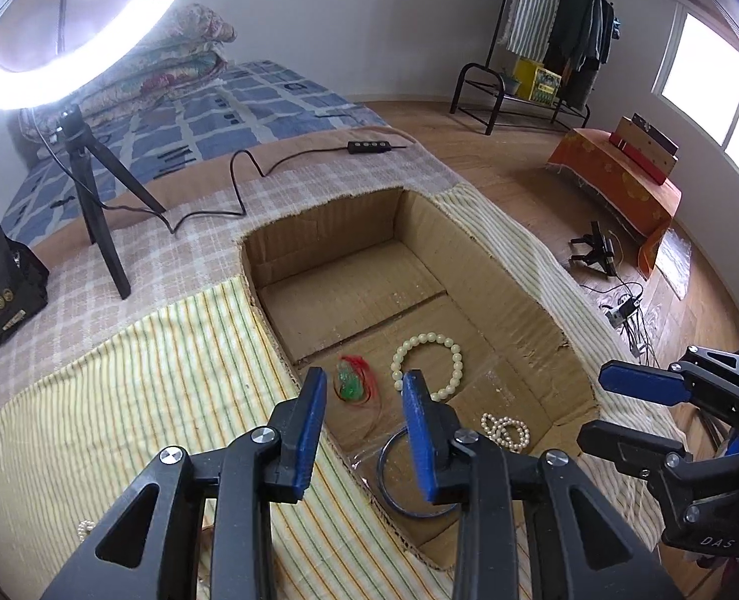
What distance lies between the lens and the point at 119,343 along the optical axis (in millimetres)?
205

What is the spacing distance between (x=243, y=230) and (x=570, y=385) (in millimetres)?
343

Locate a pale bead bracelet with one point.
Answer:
[429,367]

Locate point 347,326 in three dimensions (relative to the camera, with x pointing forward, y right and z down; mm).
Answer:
(245, -17, 21)

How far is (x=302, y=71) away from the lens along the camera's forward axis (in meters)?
1.221

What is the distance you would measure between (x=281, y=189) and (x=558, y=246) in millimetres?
968

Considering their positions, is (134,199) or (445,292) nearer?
(445,292)

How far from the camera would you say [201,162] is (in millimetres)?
385

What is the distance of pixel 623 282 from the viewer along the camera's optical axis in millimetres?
807

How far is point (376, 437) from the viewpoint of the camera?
197 mm

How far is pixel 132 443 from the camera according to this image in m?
0.162

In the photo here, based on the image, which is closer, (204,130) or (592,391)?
(592,391)

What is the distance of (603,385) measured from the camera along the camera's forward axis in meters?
0.126

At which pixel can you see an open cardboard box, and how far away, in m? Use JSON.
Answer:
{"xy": [516, 294], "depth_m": 0.224}

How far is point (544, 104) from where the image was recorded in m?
1.565

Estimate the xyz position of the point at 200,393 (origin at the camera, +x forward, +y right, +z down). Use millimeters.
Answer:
(200, -128, 71)

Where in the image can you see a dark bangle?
(407, 476)

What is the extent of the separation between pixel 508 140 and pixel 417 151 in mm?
1464

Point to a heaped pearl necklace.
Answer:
(506, 430)

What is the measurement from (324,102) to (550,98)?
6.242 ft

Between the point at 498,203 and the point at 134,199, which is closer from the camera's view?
the point at 134,199
